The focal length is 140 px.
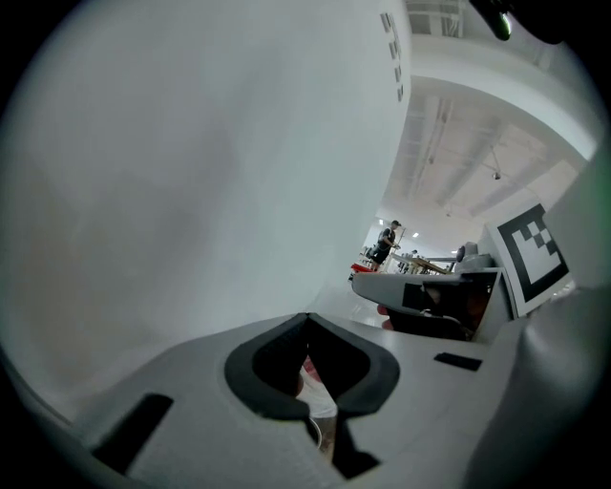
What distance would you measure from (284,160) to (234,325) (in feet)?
0.923

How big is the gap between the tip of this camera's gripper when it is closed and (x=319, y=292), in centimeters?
43.6

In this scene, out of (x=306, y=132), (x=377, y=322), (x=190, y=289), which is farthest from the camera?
(x=377, y=322)

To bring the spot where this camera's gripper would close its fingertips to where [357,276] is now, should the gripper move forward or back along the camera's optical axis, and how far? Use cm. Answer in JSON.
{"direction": "forward", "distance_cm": 3.4}

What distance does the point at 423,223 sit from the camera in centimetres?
458.6

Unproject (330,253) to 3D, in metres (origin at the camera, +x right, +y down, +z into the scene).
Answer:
(0.081, 0.032, 0.459)

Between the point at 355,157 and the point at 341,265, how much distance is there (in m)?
0.439

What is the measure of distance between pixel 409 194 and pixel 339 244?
19.051ft

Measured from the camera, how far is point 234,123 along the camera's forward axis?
108 mm

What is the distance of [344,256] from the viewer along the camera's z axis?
597 mm

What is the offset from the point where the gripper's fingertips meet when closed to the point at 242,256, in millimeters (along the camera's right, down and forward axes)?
(-94, -36, 78)

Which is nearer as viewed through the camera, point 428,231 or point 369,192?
point 369,192

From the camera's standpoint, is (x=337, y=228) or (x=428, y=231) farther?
(x=428, y=231)

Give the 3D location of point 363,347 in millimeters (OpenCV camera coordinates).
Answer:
(29, 53, 61)

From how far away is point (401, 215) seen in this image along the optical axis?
200.78 inches

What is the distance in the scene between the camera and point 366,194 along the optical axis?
532mm

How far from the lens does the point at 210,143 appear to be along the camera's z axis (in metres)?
0.101

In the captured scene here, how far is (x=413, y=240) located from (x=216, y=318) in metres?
6.632

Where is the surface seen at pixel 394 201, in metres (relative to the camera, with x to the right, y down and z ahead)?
(3.596, -1.690, 5.175)

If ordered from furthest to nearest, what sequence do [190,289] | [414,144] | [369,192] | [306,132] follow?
[414,144] → [369,192] → [306,132] → [190,289]

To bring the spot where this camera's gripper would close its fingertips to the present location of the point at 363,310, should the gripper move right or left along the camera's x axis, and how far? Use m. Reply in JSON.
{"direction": "right", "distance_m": 0.142}

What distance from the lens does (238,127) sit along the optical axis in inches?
4.43

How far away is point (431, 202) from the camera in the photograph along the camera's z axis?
13.632ft

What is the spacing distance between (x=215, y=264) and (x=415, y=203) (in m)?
6.375

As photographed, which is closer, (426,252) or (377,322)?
(377,322)

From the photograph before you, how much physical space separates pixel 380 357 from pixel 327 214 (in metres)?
0.311

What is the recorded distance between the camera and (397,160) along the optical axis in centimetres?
343.1
